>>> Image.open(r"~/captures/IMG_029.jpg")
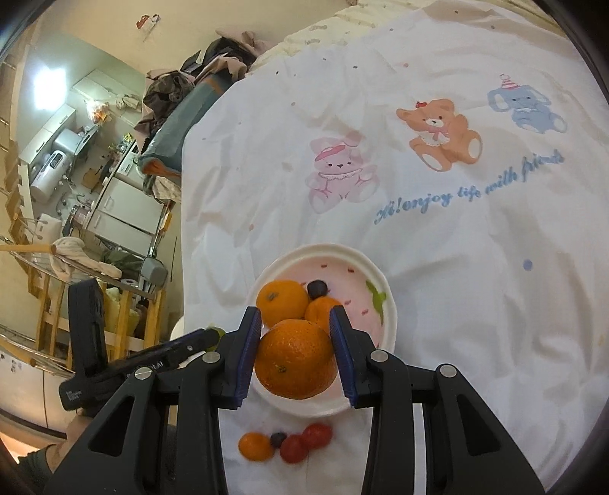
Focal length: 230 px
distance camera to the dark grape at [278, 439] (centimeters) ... 21.3
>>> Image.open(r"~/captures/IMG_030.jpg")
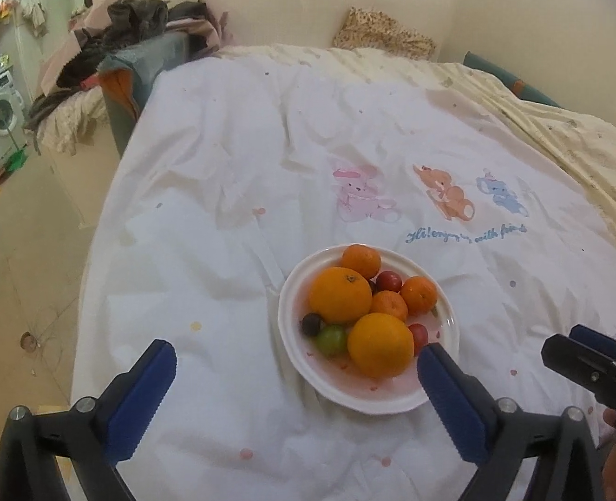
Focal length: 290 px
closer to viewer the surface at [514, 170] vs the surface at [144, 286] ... surface at [144, 286]
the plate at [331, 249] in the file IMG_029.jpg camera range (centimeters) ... 27.0
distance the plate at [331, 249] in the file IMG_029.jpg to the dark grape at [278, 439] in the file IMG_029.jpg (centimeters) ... 23.9
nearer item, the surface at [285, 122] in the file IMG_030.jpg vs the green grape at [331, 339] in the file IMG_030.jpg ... green grape at [331, 339] in the file IMG_030.jpg
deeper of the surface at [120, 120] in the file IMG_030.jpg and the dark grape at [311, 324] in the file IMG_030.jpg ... surface at [120, 120] in the file IMG_030.jpg
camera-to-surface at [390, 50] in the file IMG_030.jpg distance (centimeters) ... 133.7
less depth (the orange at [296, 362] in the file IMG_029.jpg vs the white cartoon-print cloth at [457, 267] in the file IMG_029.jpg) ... orange
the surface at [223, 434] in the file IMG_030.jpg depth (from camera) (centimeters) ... 18.9
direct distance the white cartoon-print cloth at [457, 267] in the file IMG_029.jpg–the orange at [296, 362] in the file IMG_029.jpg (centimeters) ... 17.6
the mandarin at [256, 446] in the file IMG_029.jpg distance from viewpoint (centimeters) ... 20.4
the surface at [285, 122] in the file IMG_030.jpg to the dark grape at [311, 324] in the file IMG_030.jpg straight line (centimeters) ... 41.1
